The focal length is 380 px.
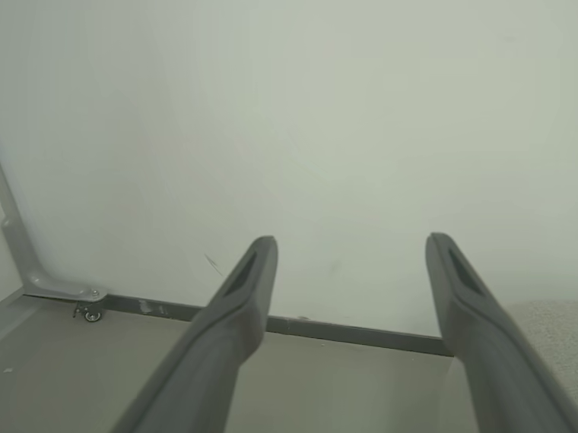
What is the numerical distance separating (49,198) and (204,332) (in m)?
0.98

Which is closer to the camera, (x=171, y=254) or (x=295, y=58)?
(x=295, y=58)

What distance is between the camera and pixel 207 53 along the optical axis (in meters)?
0.67

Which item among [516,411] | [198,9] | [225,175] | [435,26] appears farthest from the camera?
[225,175]

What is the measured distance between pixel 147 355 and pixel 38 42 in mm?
644

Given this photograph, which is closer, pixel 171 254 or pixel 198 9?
pixel 198 9

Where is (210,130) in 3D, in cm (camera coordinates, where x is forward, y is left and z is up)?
(72.4, 13.8, 15.3)

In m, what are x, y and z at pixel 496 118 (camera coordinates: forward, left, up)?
(0.556, -0.314, 0.150)

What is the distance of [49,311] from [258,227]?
63.4cm

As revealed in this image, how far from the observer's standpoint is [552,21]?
48.9cm

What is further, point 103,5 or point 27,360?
point 27,360

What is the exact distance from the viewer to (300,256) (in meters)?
0.77

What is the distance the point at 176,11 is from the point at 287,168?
299mm

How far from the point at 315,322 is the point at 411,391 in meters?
0.25

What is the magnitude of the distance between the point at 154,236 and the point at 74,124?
262 millimetres

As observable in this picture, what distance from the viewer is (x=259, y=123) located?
27.11 inches

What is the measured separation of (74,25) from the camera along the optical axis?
28.91 inches

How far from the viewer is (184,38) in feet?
2.21

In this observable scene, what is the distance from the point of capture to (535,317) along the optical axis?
1.194 feet

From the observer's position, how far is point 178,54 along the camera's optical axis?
0.69 m

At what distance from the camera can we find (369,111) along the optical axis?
617 millimetres

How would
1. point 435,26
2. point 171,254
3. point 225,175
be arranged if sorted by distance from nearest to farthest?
point 435,26 → point 225,175 → point 171,254

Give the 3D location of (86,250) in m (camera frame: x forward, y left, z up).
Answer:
(0.942, 0.476, -0.083)
